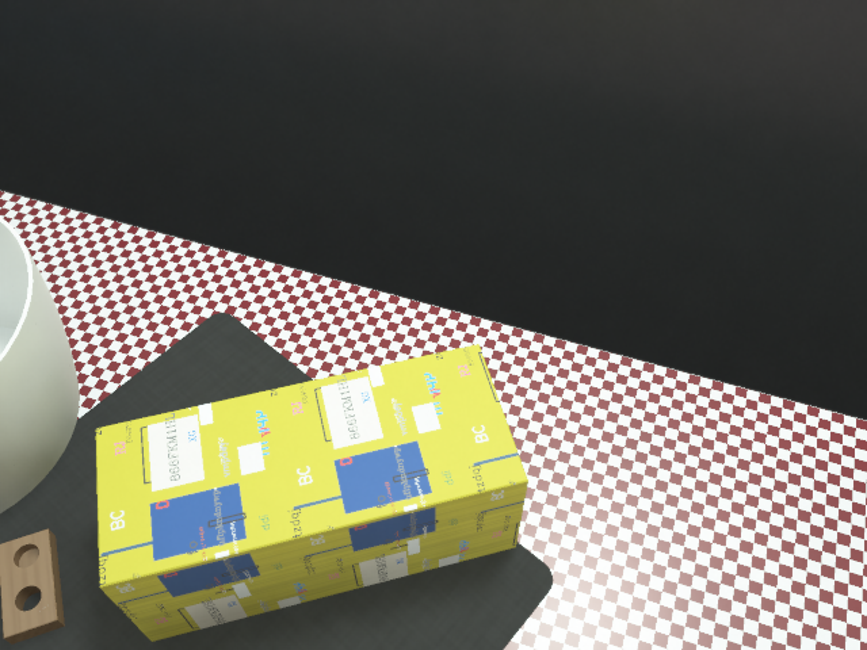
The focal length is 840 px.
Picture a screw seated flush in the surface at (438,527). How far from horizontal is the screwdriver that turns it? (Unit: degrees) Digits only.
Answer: 0
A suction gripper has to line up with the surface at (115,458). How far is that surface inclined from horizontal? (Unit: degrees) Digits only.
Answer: 0
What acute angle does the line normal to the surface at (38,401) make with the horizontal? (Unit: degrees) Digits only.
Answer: 6
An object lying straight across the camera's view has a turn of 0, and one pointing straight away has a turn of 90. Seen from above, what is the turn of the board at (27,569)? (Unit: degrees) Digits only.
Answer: 70
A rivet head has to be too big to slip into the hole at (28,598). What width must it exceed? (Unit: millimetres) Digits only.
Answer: 16
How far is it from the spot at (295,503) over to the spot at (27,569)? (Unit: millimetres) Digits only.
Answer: 204
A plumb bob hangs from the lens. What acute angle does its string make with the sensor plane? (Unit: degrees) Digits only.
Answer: 54
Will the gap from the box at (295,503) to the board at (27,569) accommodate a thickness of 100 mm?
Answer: No.
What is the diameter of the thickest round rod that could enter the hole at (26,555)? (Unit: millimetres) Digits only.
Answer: 16
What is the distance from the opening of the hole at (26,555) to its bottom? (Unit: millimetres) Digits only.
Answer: 8
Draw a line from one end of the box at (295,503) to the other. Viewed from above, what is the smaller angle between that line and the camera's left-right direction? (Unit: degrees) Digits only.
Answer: 15
